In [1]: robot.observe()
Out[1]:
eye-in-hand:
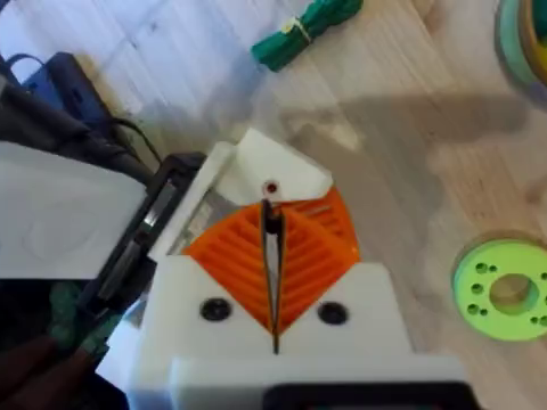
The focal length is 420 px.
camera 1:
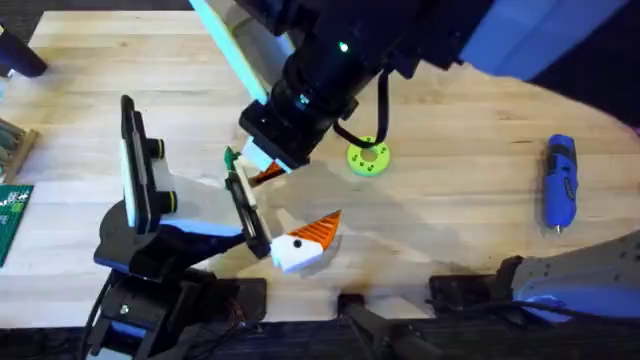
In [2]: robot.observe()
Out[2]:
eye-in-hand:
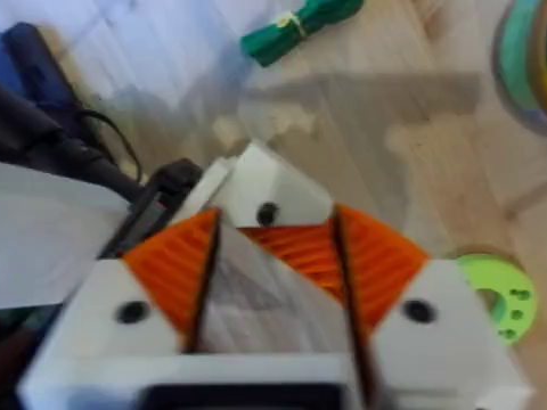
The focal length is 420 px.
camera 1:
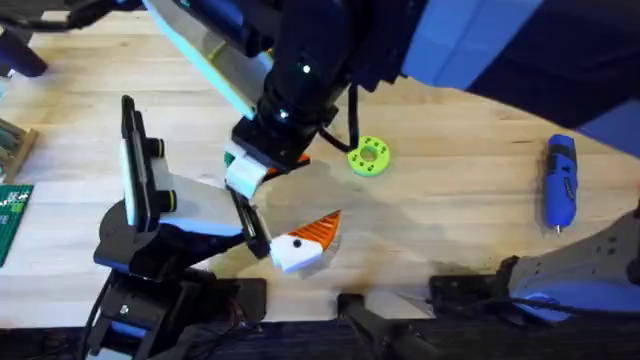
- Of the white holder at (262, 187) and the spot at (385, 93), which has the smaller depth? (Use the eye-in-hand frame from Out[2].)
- the white holder at (262, 187)
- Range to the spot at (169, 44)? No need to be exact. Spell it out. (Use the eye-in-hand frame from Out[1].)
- thirty-nine centimetres
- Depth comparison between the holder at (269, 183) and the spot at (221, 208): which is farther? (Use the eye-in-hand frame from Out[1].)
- the spot at (221, 208)
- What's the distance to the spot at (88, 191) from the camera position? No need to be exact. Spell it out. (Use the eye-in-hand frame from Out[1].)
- nineteen centimetres
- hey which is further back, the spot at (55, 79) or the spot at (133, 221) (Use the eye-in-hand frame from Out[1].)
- the spot at (55, 79)
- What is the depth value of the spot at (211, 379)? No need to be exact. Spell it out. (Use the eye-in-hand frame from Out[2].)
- nine centimetres
